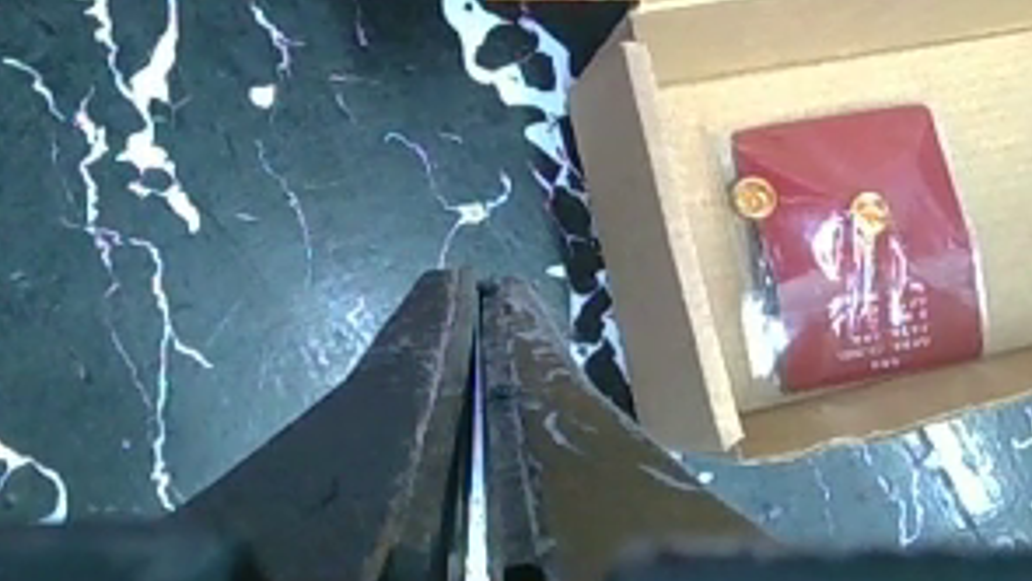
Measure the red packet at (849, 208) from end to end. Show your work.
Real size ≈ 6.7 cm
Endpoints: (832, 117), (882, 371)
Size in the image = √((882 - 832)² + (371 - 117)²) = 259 px
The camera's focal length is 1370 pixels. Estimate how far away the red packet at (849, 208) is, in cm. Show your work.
Depth = focal length · real size / size in the image = 1370 · 6.7 / 259 = 35.4 cm
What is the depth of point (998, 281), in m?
0.36
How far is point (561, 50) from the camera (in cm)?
34.9
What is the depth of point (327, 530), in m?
0.08
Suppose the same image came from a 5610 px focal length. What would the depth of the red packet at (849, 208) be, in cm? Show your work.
Depth = focal length · real size / size in the image = 5610 · 6.7 / 259 = 145.1 cm
